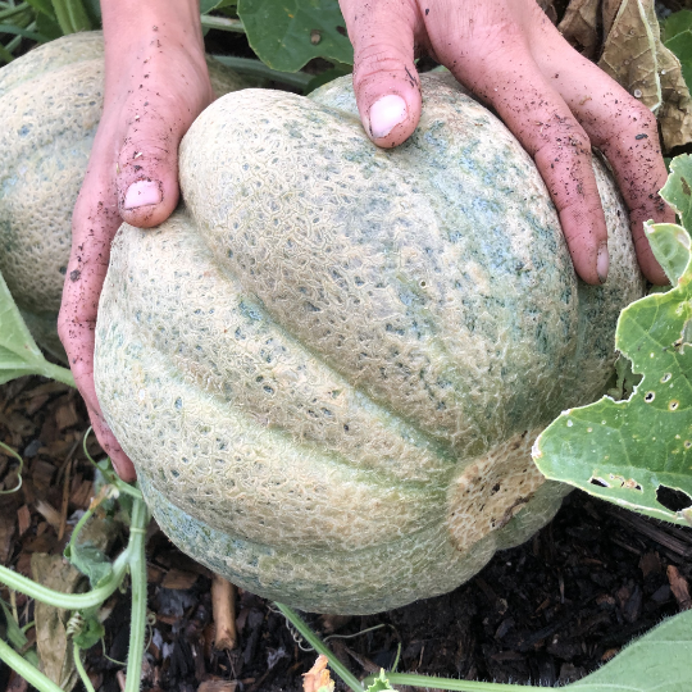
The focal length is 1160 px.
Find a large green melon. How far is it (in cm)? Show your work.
Pixel: (350, 346)
Opposite edges: (223, 573), (488, 115)
Span in the image = √((488 − 223)² + (573 − 115)²) = 529 px
True span ≈ 19.5 cm
Depth = focal length × true span / span in the image = 1160 × 19.5 / 529 = 42.8 cm
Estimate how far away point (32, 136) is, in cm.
54.8
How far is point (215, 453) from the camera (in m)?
0.43
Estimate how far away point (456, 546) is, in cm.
46.1
